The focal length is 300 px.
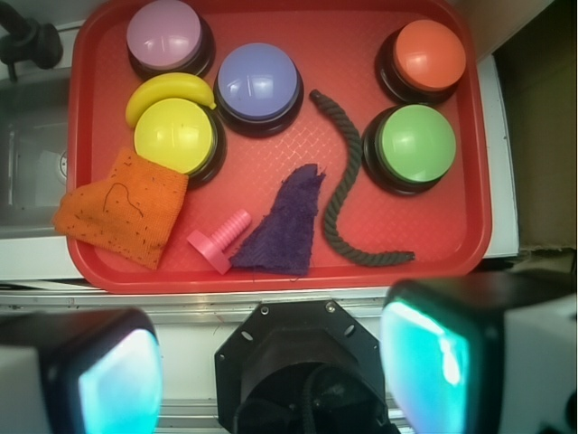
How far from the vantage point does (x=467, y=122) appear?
0.962ft

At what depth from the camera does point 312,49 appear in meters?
0.30

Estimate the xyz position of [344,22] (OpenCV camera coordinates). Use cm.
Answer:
(7.4, -20.9, 30.2)

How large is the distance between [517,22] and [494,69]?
0.265 feet

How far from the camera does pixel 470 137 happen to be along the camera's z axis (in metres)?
0.29

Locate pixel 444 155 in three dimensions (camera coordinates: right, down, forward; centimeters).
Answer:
(15.5, -6.0, 26.5)

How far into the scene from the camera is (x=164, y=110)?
0.851ft

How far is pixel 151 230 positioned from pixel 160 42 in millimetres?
173

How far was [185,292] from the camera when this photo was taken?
10.88 inches

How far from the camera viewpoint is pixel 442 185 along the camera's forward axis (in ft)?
0.97

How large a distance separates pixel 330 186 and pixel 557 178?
0.740 feet

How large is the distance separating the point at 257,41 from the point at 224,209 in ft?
0.58

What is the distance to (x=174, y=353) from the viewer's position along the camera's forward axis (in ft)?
0.94

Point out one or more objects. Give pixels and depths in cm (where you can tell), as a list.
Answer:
- green button (416, 142): 26.3 cm
- tray (470, 181): 29.3 cm
- rope (341, 191)

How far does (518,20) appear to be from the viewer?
0.23 metres
